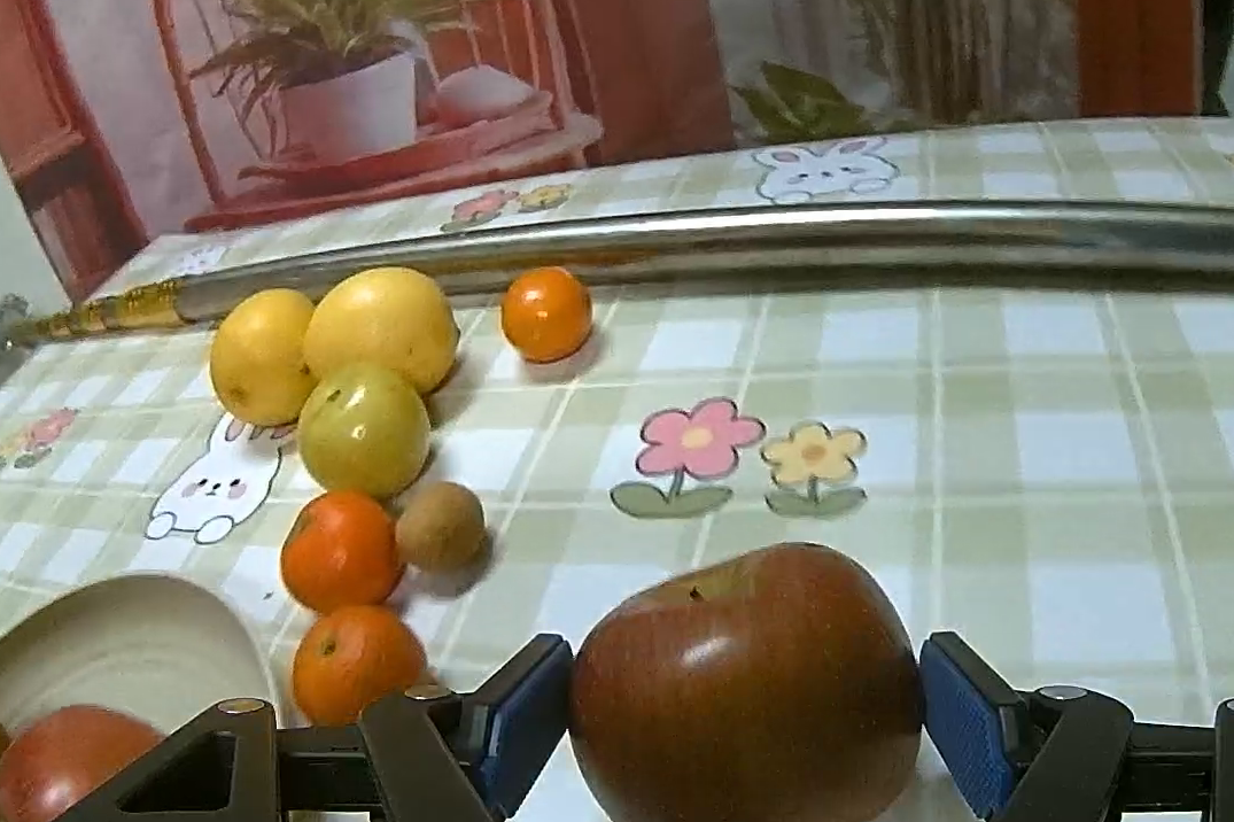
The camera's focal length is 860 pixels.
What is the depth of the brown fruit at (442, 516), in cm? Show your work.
Real size: about 2.9 cm
Endpoints: (442, 481), (442, 576)
Size in pixels = 576 - 481 = 95 px
Depth = focal length * real size / size in pixels = 860 * 2.9 / 95 = 26.3 cm
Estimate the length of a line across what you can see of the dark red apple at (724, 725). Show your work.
Real size: about 5.3 cm
Endpoints: (583, 773), (916, 662)
Size in pixels = sqrt((916 - 583)^2 + (773 - 662)^2) = 351 px
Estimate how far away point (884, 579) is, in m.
0.22
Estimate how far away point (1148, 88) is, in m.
0.60
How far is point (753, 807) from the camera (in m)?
0.12
